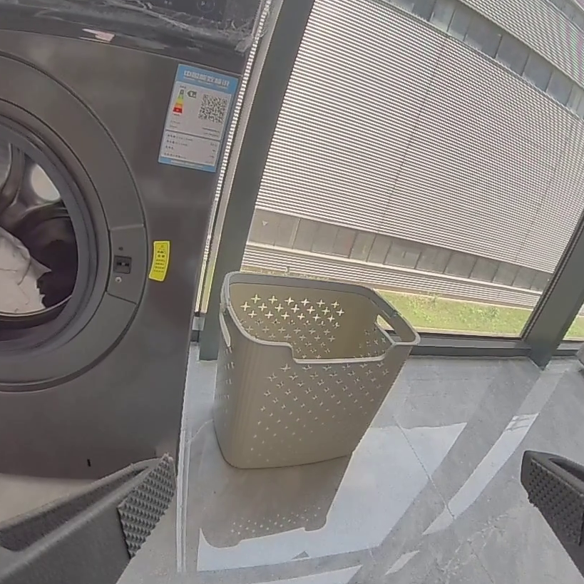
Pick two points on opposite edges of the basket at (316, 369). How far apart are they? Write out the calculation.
True size ≈ 42.1 cm
Endpoints: (311, 463), (321, 280)
Apparent size = √((321 − 311)² + (463 − 280)²) = 183 px
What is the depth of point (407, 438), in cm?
95.8
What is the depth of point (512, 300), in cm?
156.4
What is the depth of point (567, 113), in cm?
121.8
